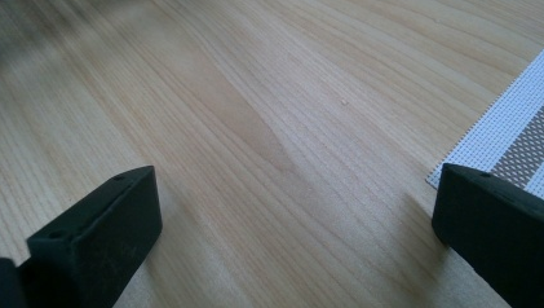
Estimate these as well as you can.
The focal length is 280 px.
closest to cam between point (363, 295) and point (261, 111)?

point (363, 295)

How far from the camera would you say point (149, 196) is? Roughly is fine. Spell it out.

eight centimetres

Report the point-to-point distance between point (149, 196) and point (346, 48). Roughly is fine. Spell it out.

eleven centimetres

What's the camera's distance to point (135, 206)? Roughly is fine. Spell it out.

seven centimetres

